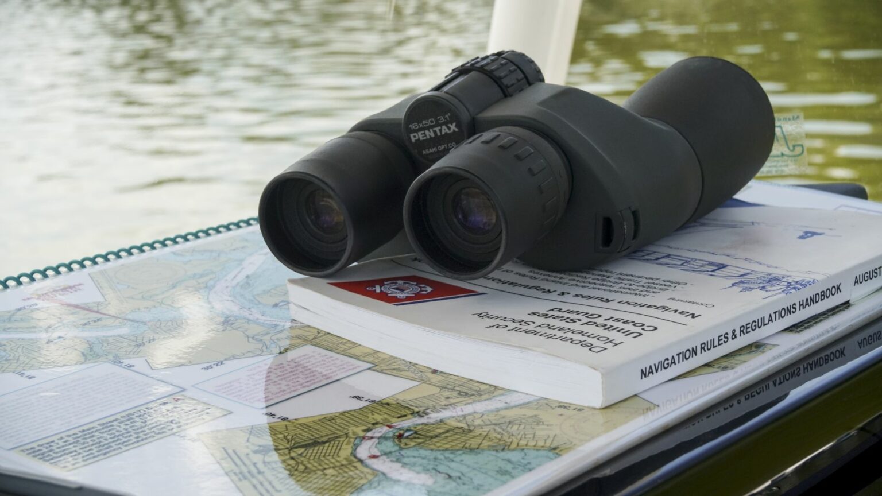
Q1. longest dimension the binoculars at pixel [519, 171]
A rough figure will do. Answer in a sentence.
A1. Measured end to end, the binoculars at pixel [519, 171] is approximately 0.19 meters.

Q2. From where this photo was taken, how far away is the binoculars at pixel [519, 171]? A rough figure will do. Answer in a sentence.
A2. The camera is separated from the binoculars at pixel [519, 171] by 0.47 meters.

